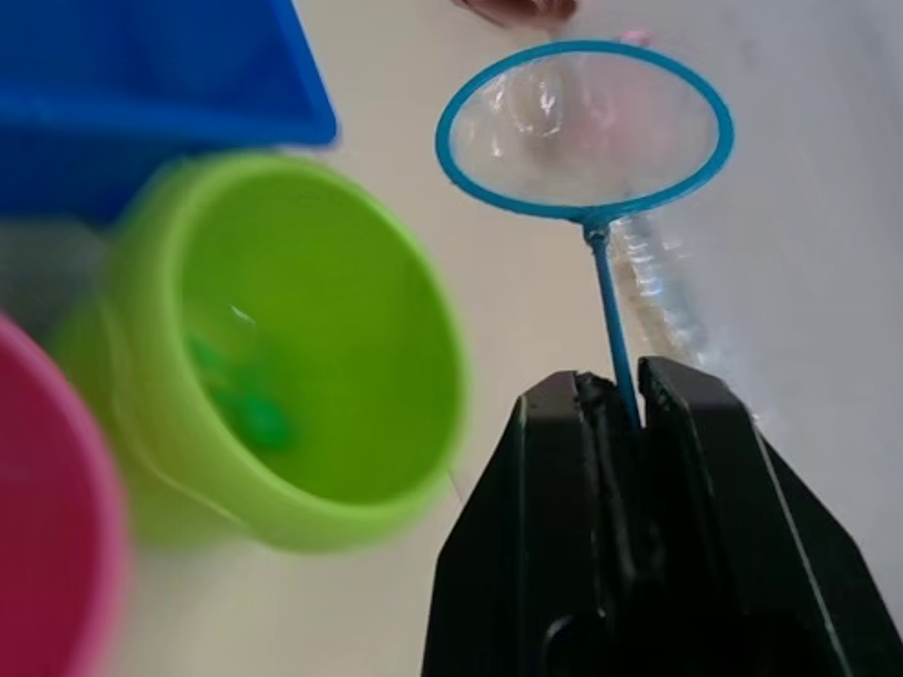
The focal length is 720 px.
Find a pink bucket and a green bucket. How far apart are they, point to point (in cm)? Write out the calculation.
Pink bucket: pixel (15, 398), depth ≈ 14.0 cm
Green bucket: pixel (263, 353), depth ≈ 25.2 cm
Offset in the image plane ≈ 1.1 cm
Depth offset = 25.2 - 14.0 = 11.2 cm
Total distance = √(offset in the image plane² + depth offset²) = √(1.1² + 11.2²) = 11.3 cm
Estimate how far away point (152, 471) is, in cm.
18.0
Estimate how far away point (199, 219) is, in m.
0.184
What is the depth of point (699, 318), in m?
0.706
